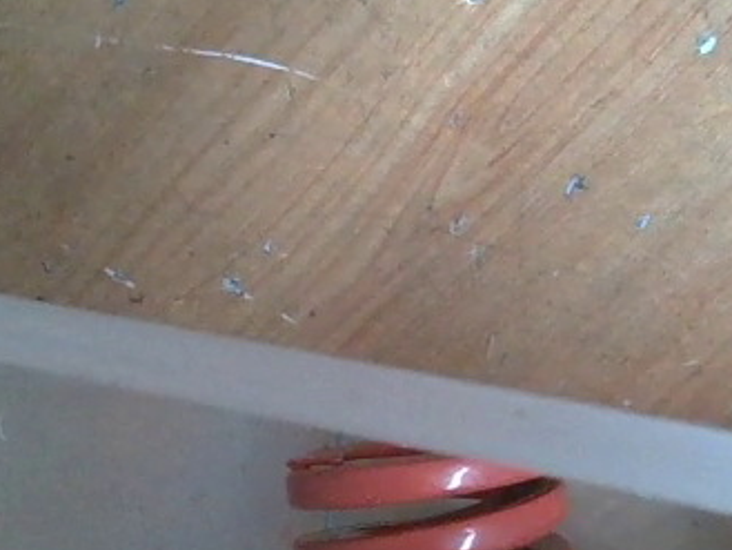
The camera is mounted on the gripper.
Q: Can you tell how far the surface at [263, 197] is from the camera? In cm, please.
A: 12
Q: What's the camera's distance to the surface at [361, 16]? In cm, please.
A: 12
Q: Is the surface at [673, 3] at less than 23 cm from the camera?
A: yep
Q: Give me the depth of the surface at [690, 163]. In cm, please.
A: 10
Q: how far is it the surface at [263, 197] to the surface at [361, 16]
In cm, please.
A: 3
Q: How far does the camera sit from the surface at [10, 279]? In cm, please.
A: 13
